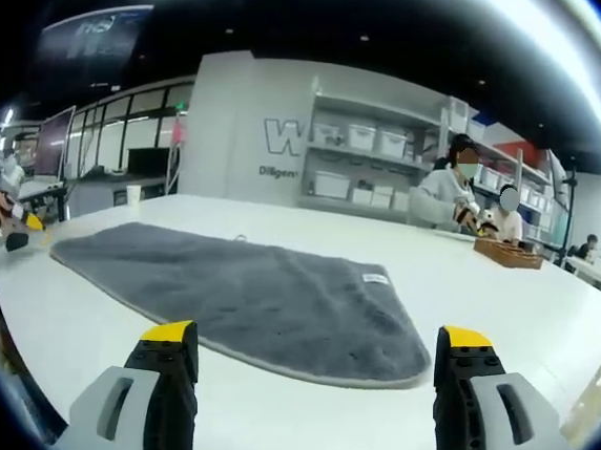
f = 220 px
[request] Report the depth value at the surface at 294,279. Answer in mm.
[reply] 374
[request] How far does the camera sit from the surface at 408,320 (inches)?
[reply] 10.8
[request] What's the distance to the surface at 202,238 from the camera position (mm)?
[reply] 501
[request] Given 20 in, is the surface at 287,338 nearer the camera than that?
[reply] yep
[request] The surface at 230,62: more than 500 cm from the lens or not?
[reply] nope
